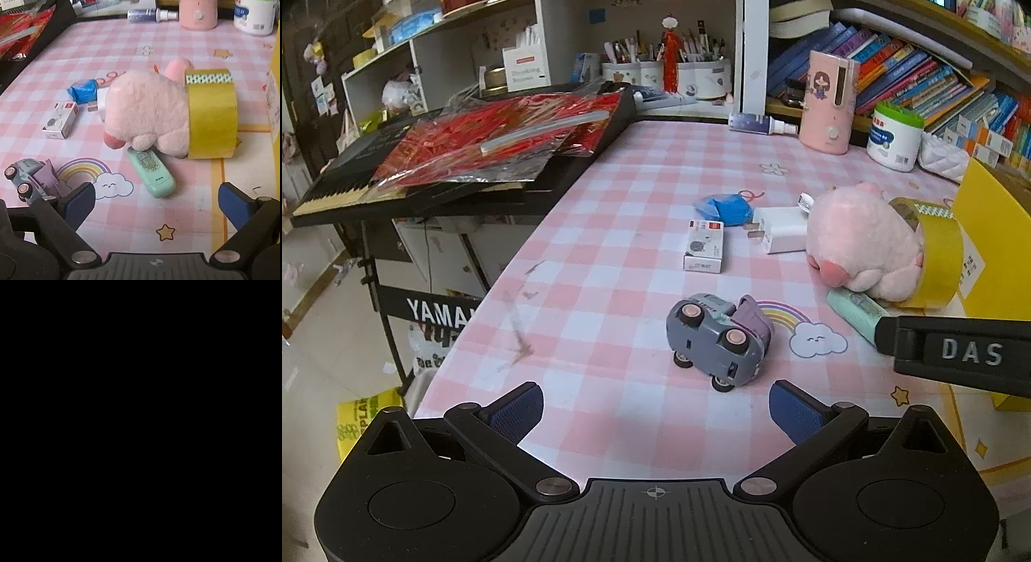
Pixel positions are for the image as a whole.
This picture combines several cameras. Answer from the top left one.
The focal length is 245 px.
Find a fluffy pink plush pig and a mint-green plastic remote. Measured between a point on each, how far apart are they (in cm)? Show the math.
Fluffy pink plush pig: pixel (146, 114), depth ≈ 22.1 cm
Mint-green plastic remote: pixel (152, 172), depth ≈ 22.5 cm
Gap in the image plane ≈ 5.4 cm
Depth gap = 22.5 - 22.1 = 0.4 cm
Total distance = √(gap in the image plane² + depth gap²) = √(5.4² + 0.4²) = 5.4 cm
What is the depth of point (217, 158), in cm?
25.5
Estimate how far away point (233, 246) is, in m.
0.06
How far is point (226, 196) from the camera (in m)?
0.12
